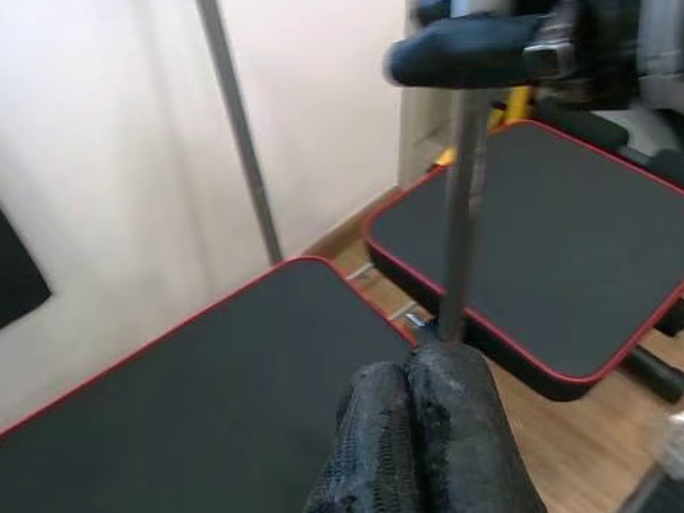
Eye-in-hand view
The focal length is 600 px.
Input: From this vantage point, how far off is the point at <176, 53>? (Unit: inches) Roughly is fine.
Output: approx. 28 inches
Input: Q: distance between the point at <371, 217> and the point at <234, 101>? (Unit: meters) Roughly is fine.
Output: approx. 0.21 meters
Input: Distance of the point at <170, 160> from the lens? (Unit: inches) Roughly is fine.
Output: approx. 31 inches
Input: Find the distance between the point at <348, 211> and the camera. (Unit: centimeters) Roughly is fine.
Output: approx. 113 centimeters
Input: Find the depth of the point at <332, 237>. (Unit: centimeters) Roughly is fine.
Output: approx. 114 centimeters
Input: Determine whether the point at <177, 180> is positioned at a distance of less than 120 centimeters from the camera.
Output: yes
